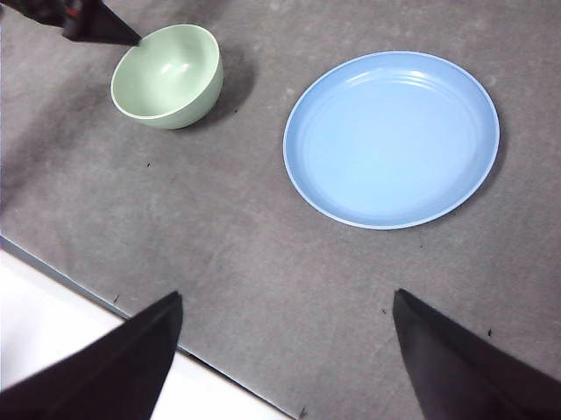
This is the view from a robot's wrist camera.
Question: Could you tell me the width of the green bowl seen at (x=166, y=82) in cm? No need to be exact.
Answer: 13 cm

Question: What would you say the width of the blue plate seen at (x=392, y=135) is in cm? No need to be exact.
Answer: 20 cm

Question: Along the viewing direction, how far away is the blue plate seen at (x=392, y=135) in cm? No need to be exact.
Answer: 40 cm

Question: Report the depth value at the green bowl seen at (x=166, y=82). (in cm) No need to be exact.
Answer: 51 cm

